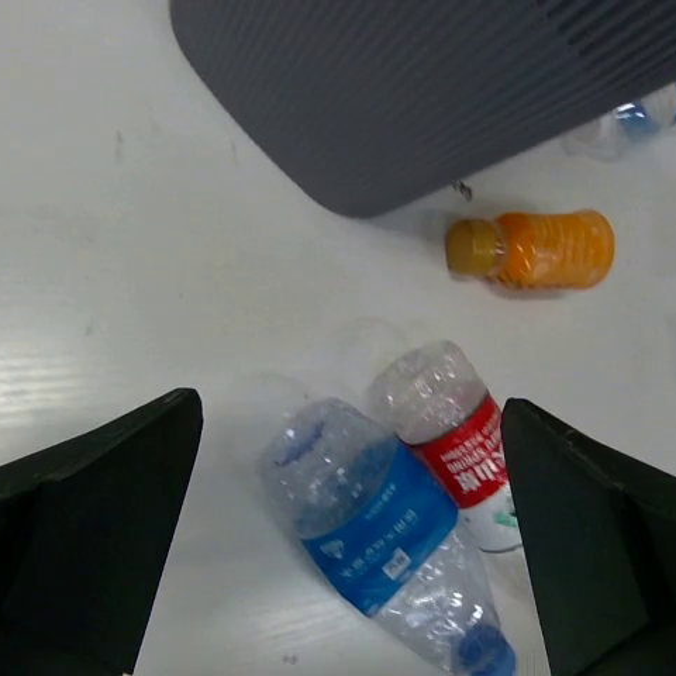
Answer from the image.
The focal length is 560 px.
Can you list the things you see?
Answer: Plastic bottles, a dark grey ribbed object, a white surface
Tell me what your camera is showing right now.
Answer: Several plastic bottles, including one with a blue label, one with a red label and a small orange one, lie on a white surface near a dark grey ribbed object.
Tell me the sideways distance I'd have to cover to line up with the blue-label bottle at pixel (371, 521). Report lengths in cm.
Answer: right by 0.6
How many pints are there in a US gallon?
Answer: 8 pints
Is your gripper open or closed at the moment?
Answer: My gripper is open.
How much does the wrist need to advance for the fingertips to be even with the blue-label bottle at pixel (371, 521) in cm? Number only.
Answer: 3.2
